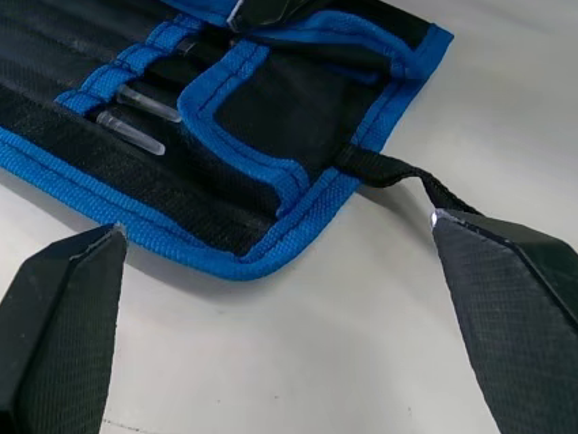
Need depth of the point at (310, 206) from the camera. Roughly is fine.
16 cm
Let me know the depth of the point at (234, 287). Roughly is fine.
14 cm
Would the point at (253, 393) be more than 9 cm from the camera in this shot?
yep
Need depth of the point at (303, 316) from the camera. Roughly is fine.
14 cm
